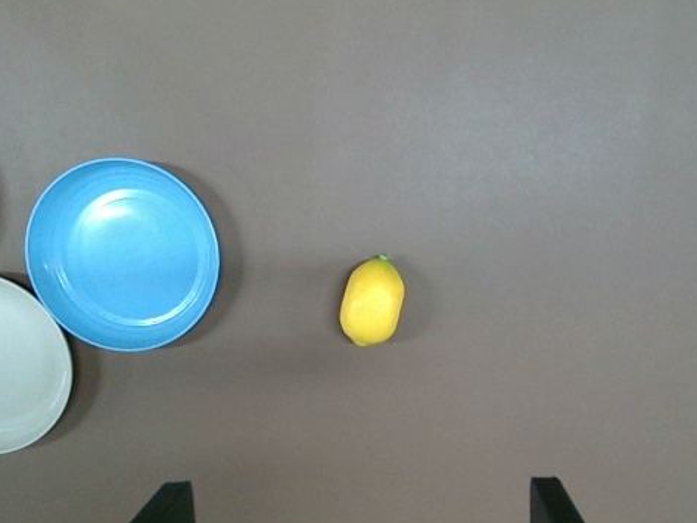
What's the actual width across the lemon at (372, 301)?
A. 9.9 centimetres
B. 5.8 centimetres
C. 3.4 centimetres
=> B
